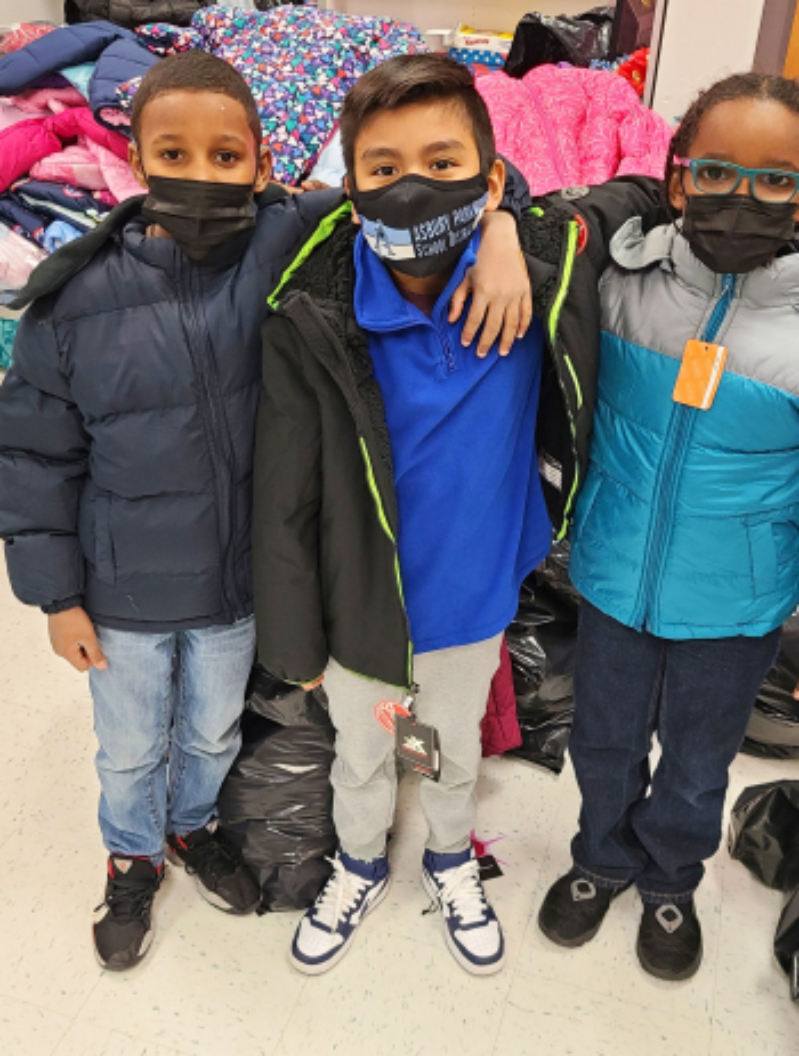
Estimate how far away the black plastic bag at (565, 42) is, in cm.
297.9
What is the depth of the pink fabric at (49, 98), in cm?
271.5
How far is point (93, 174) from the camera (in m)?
2.623
